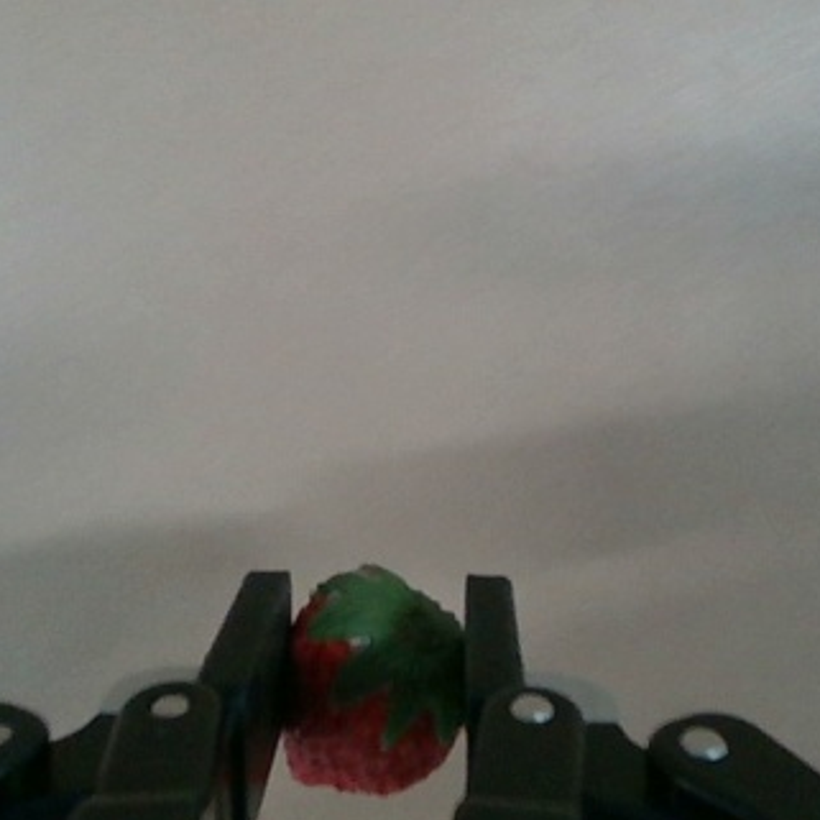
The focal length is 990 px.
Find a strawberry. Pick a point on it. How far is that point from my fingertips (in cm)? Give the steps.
Where the fingertips would meet: at (375, 669), depth ≈ 16.4 cm
Strawberry: at (369, 713), depth ≈ 14.6 cm
Forward = object depth - fingertip depth = 14.6 - 16.4 = -1.8 cm
Right of the fingertips ≈ 0.0 cm
Down from the fingertips ≈ 0.0 cm
Total distance = √(forward² + right² + down²) = √((-1.8)² + 0.0² + 0.0²) = 1.8 cm
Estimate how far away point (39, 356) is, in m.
0.242
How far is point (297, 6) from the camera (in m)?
0.243
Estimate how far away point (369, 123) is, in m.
0.247
